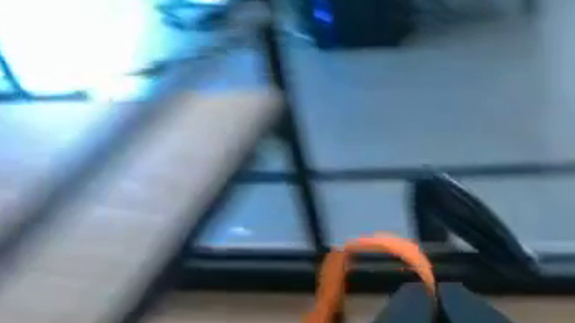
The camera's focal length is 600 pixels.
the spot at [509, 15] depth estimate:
2.3 meters
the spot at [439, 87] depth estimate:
2.0 meters
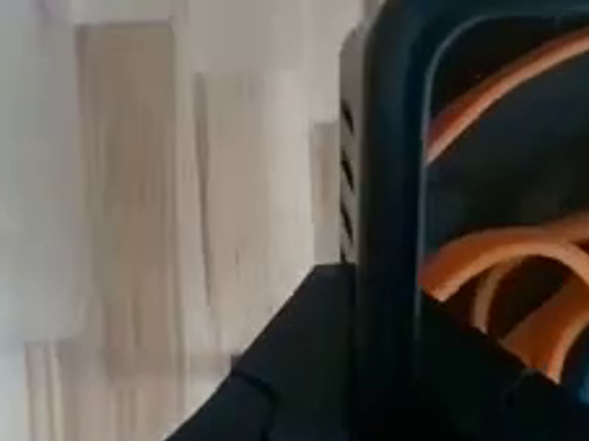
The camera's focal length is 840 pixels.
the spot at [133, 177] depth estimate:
0.3 meters
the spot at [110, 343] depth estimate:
0.3 meters
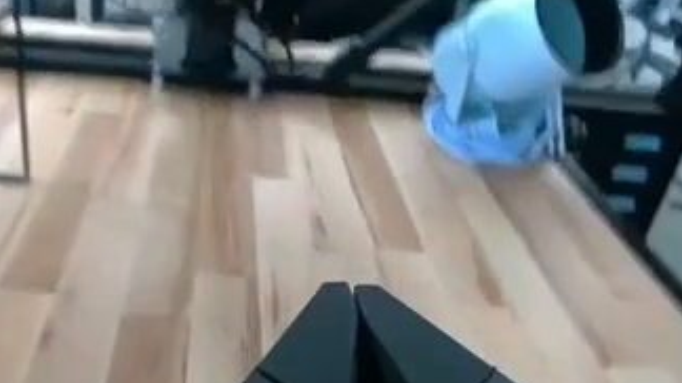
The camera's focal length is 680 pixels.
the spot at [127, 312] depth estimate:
0.4 meters
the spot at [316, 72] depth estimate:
0.7 meters
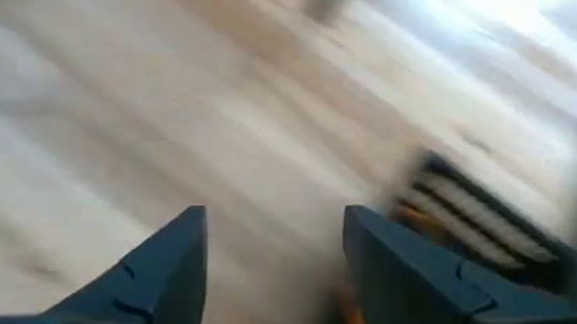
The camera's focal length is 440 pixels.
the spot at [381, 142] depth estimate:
0.3 meters
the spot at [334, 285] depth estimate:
0.3 meters
